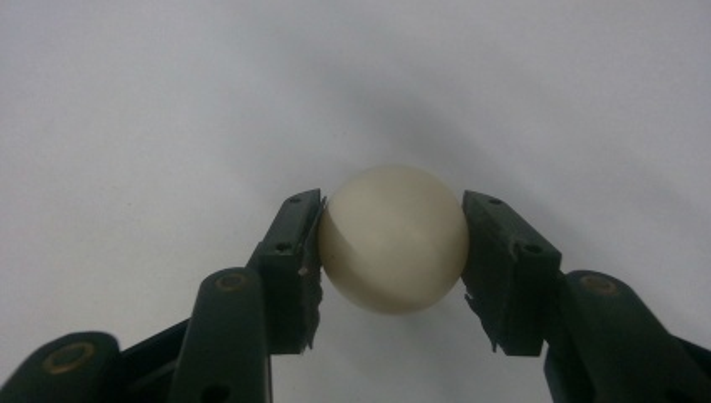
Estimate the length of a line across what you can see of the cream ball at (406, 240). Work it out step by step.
Physical size: about 3.7 cm
Edges: (319, 240), (468, 240)
Size in pixels = 468 - 319 = 149 px
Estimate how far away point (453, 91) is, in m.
0.17
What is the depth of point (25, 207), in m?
0.16
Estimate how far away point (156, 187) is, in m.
0.16
